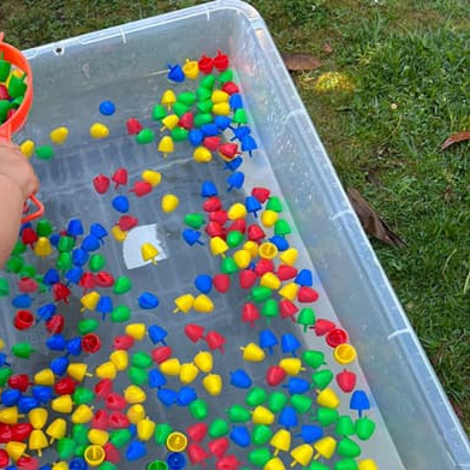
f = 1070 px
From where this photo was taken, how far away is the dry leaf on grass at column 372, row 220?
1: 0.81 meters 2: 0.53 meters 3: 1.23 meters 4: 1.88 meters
3

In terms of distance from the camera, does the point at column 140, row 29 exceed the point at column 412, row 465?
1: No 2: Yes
2

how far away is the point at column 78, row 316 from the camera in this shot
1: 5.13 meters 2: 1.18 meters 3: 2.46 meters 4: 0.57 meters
2

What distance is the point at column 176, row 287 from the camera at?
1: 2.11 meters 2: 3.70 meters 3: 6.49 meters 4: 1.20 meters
4

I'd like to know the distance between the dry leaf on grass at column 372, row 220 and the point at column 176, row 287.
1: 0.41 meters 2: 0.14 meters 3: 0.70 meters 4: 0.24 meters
4

